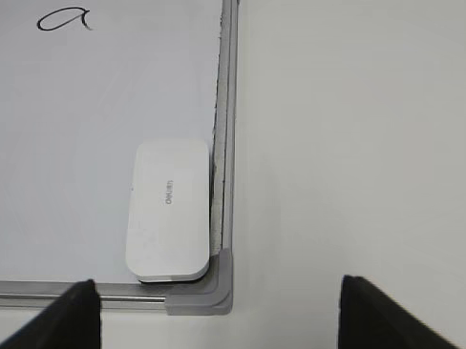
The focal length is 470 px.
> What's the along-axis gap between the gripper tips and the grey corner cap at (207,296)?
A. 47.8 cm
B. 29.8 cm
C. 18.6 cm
C.
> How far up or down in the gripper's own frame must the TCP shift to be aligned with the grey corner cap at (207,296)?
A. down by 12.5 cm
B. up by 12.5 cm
A.
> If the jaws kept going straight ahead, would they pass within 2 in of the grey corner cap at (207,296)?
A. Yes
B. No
B.
